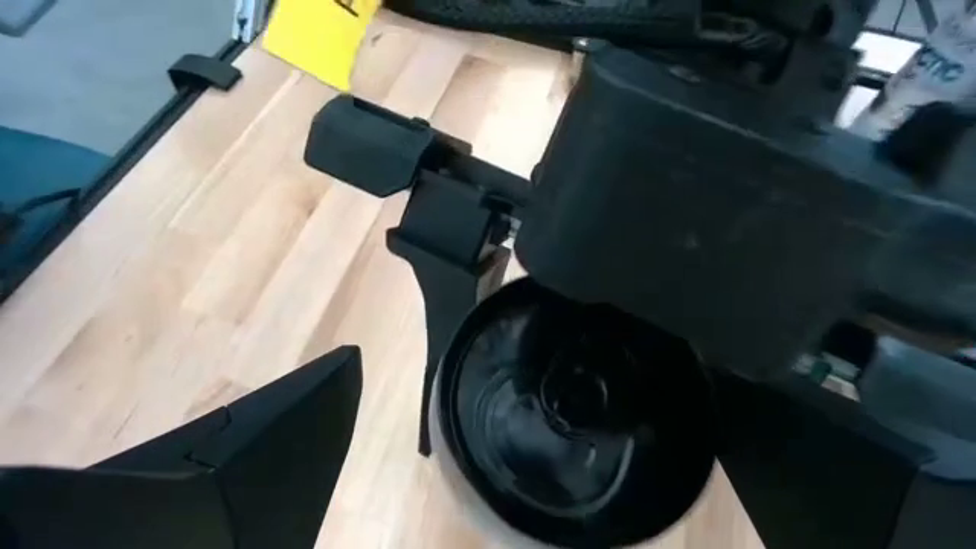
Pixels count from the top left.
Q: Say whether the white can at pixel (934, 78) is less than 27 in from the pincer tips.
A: yes
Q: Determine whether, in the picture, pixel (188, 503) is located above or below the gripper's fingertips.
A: below
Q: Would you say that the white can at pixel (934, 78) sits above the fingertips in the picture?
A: yes
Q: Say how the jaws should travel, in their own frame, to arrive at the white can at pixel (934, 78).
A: right 11.3 in, up 2.5 in, forward 10.0 in
